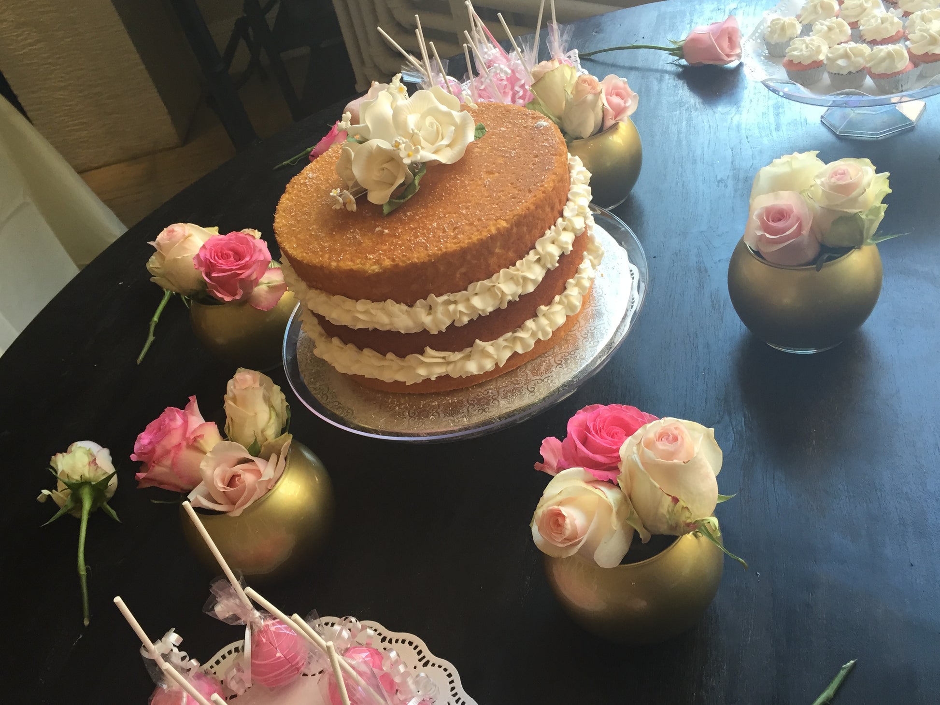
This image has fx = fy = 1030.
Is the pink cake pop near <277, 653>'s width under 7 cm?
=> Yes
Of the two, the glass cake stand near <492, 392> and the gold spherical vase near <639, 590>, which is closest to the camera?
=> The gold spherical vase
What does the gold spherical vase near <639, 590> measure lengthwise, in centimeters?
=> Approximately 9.8 cm
